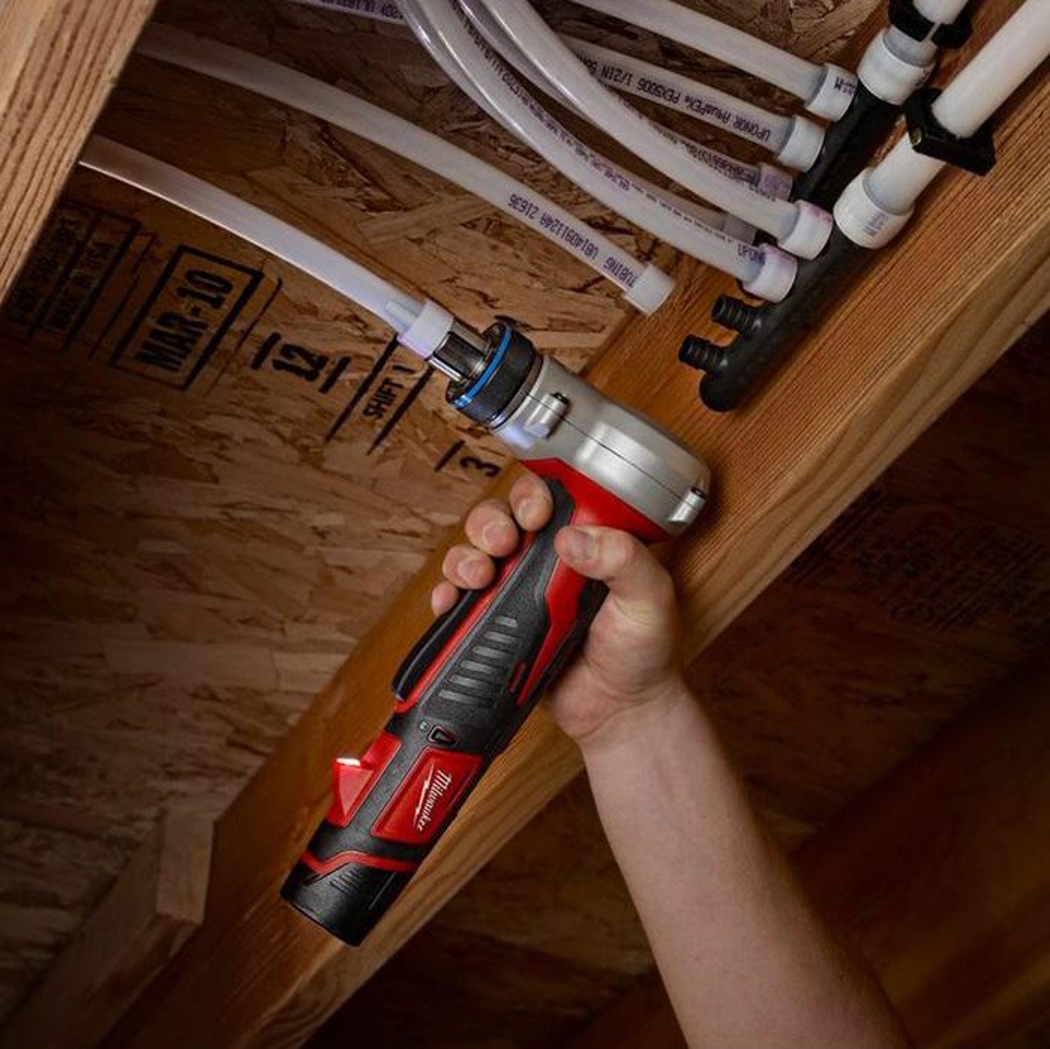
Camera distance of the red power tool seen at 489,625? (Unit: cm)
121.2
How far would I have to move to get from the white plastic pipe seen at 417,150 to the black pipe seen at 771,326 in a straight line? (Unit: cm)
19.1
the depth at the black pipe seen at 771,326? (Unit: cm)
117.4
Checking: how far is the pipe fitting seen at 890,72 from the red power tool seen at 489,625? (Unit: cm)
33.4
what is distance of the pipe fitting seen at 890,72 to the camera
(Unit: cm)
111.4
